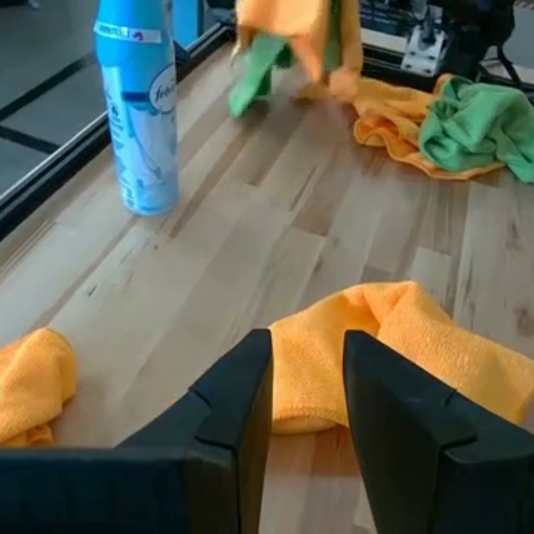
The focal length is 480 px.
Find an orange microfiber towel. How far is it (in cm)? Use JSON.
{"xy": [389, 310], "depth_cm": 37.2}
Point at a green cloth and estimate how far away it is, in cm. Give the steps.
Position in the image: (484, 126)
Edge pixels: (489, 163), (505, 87)
Span in pixels = √((505 − 489)² + (163 − 87)²) = 78 px
True span ≈ 8.6 cm
Depth = focal length × true span ÷ span in pixels = 480 × 8.6 ÷ 78 = 52.9 cm
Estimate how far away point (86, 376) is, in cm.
35.7
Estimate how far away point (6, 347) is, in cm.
34.1
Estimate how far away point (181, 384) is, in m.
0.359
